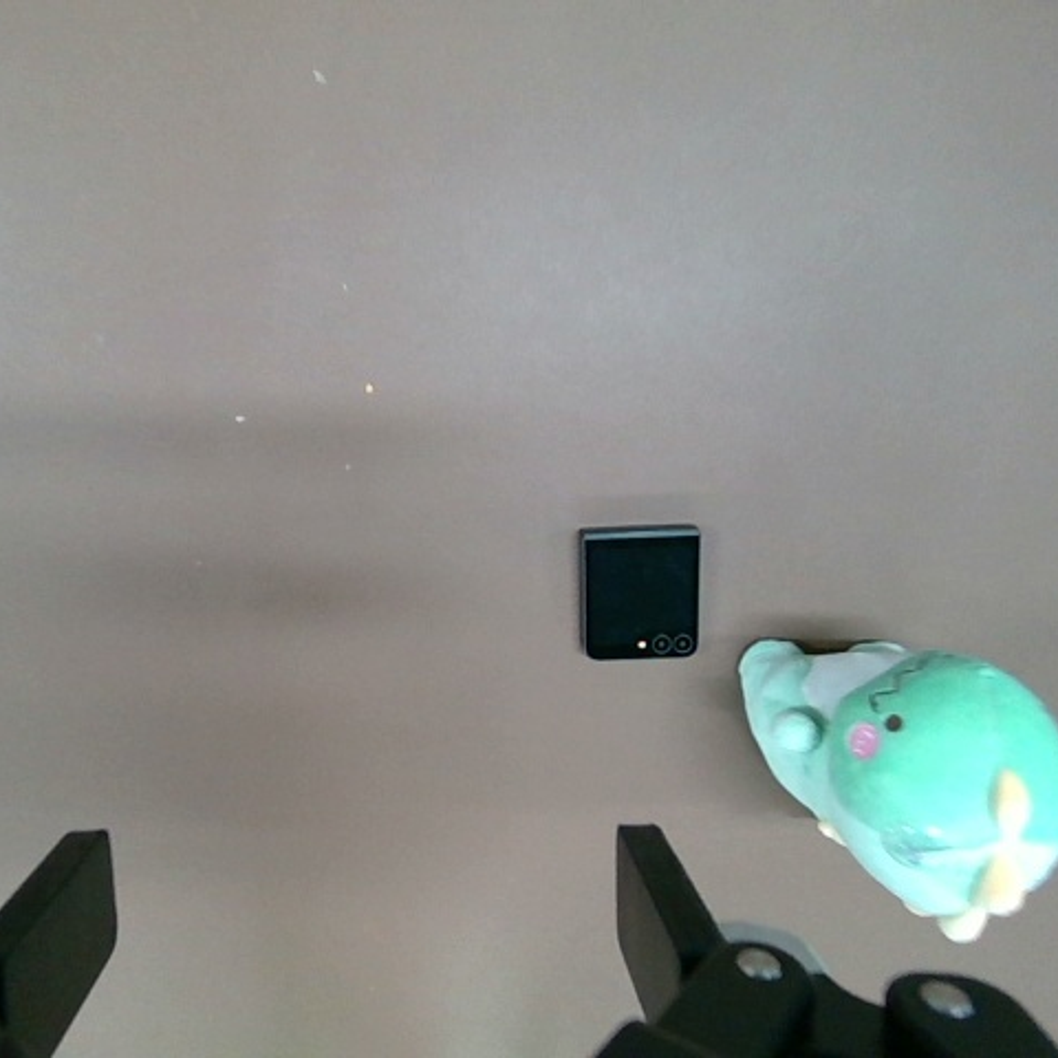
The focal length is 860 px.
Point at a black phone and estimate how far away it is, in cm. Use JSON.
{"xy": [640, 567], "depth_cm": 52.4}
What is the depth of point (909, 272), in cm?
48.8
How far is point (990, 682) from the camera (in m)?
0.38
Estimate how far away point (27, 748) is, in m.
0.59
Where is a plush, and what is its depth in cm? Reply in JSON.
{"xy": [929, 761], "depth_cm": 37.9}
